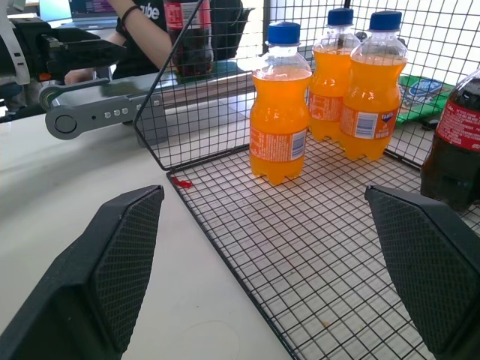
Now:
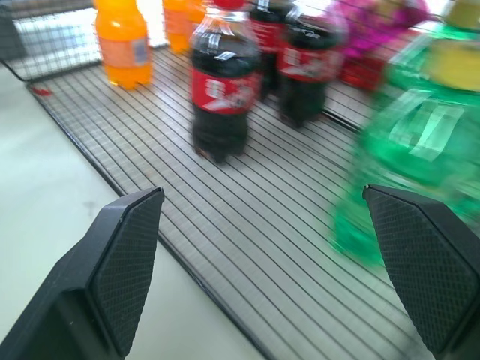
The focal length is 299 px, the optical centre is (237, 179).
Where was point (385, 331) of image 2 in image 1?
out of view
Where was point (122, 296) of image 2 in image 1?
on the gripper
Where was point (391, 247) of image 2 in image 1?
on the gripper
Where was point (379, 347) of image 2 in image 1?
out of view
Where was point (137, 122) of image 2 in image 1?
[293, 230]
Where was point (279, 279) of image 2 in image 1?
out of view
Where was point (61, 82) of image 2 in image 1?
[201, 172]
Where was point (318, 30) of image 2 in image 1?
out of view
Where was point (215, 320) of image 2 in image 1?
out of view
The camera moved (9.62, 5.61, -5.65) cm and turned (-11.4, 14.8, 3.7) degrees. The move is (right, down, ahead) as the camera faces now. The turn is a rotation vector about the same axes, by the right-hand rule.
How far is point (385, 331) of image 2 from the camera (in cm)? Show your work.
In image 1: out of view, so can't triangulate
Depth ≈ 20.3 cm
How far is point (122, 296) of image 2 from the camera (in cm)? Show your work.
In image 1: it moves with the camera, so can't triangulate
Depth ≈ 6.7 cm
